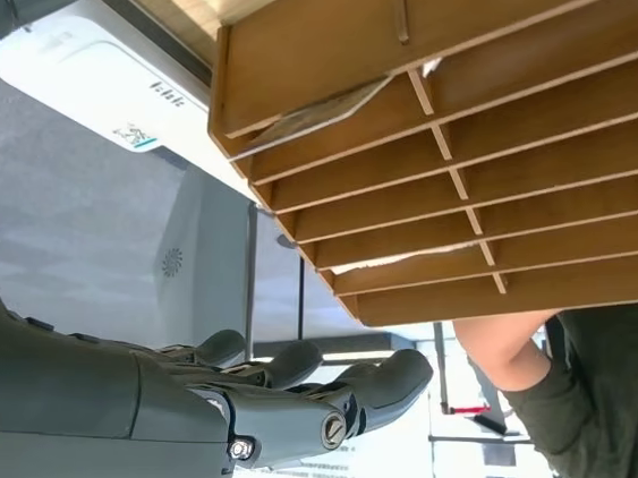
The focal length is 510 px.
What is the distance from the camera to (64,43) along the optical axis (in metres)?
0.24

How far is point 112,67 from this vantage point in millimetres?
260

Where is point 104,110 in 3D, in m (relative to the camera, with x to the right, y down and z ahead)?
(-0.129, -0.078, 0.298)

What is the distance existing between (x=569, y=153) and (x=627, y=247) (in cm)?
6.2

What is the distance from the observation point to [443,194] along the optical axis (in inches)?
10.42

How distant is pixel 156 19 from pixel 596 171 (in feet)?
0.75

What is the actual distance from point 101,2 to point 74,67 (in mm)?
44

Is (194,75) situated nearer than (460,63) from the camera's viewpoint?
No

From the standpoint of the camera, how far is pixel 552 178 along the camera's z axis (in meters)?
0.24

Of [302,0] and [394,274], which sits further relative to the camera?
[394,274]

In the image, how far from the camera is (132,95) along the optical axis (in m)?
0.29

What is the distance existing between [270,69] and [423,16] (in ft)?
0.26

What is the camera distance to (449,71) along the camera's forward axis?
0.730 ft

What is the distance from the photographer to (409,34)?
205 mm

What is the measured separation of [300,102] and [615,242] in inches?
6.78

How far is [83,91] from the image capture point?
27.9 centimetres

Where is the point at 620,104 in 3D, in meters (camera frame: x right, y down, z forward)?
(0.115, -0.052, 0.203)

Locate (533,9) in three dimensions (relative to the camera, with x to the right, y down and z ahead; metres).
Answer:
(0.073, -0.079, 0.180)

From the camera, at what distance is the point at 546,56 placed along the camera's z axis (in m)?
0.20

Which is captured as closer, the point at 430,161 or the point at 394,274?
the point at 430,161

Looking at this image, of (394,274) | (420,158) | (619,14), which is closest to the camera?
(619,14)

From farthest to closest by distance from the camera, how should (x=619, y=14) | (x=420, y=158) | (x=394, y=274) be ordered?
(x=394, y=274), (x=420, y=158), (x=619, y=14)

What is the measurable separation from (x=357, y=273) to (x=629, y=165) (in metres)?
0.17
